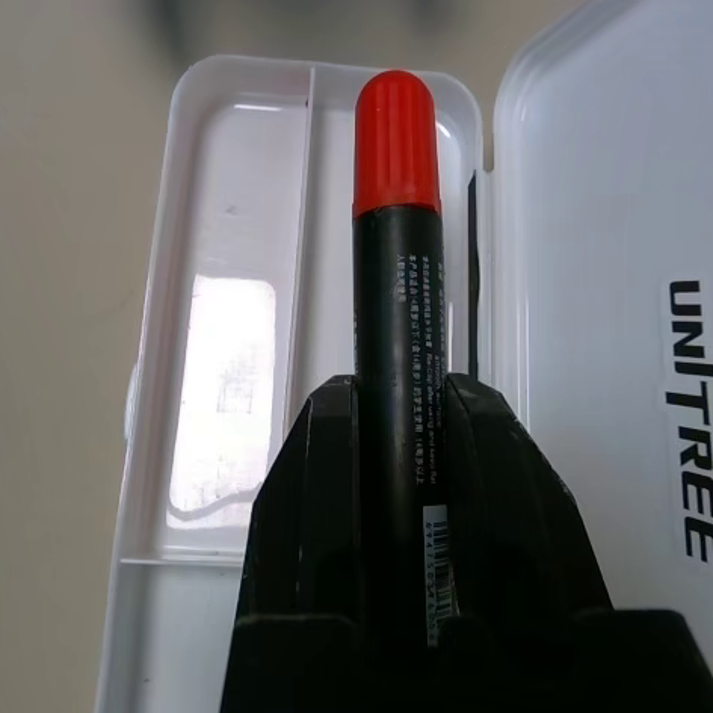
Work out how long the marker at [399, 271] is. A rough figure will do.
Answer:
Around 11 centimetres, longest side.
